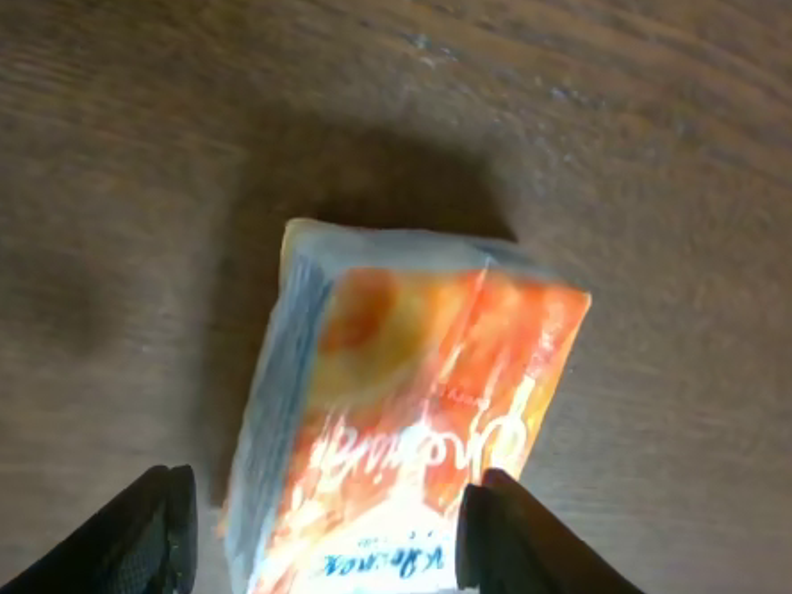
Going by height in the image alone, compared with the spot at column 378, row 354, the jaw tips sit lower.
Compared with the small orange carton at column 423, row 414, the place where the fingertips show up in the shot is lower.
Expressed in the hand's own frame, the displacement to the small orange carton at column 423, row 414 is 1.8 centimeters to the right, 1.1 centimeters up and 0.8 centimeters forward.
